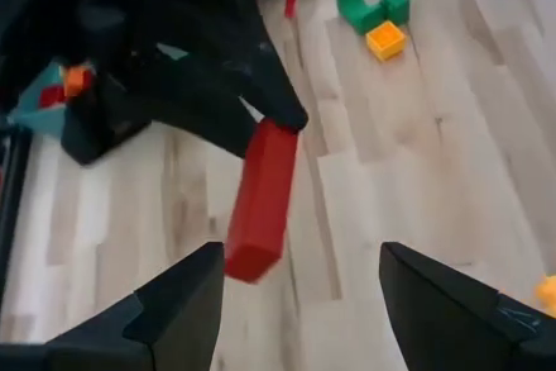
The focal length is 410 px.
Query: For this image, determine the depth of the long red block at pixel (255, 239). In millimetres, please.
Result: 129 millimetres
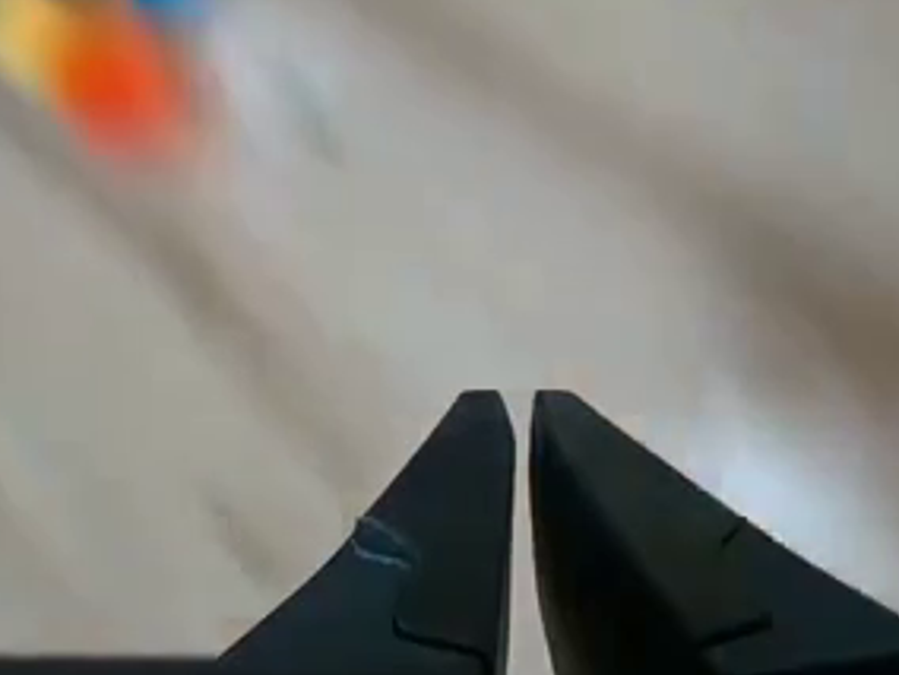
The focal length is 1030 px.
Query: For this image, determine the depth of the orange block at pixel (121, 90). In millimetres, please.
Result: 323 millimetres
